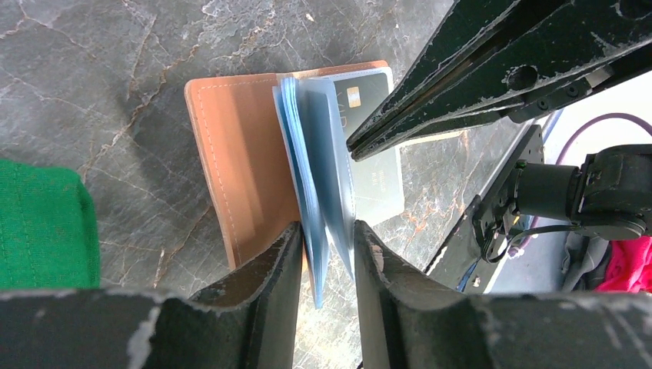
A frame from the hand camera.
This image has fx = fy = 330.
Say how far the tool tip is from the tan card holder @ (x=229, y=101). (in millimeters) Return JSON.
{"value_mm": 67}
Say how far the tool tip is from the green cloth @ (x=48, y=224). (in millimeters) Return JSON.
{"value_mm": 99}
